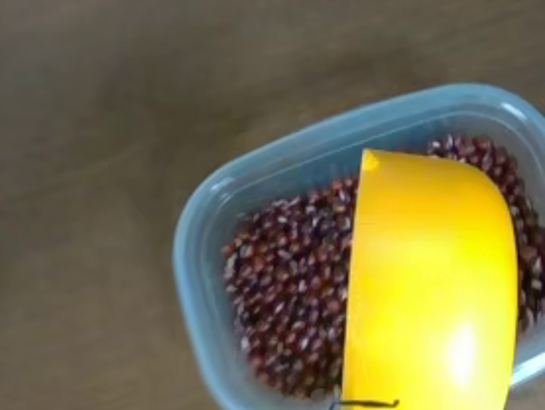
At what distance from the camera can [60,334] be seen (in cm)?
34.8

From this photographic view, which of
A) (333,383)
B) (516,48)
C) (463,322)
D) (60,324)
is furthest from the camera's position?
(60,324)

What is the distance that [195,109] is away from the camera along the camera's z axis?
0.36 meters

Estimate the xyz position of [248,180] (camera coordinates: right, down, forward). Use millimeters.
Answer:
(-9, -10, 267)

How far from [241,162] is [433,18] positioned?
0.15 metres

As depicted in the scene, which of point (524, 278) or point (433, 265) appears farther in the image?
point (524, 278)

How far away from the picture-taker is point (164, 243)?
34.6 cm

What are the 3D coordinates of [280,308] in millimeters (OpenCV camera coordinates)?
(4, 45, 278)

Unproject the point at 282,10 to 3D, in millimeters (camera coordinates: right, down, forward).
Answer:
(7, -107, 362)

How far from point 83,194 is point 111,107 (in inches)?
2.00

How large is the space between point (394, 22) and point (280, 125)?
0.08 meters

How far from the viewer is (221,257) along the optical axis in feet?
0.92

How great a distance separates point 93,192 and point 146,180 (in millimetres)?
30

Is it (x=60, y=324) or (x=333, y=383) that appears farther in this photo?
(x=60, y=324)

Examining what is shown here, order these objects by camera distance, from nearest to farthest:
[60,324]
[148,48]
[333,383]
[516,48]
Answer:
[333,383]
[516,48]
[60,324]
[148,48]

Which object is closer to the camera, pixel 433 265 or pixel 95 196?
pixel 433 265

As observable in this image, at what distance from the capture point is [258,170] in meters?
0.27

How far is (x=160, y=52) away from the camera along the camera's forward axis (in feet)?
1.22

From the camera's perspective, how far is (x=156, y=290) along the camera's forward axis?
341 millimetres

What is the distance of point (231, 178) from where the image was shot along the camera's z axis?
0.866 feet

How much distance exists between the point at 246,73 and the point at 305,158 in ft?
0.36

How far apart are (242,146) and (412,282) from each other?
244 millimetres

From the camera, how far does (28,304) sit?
0.36 m
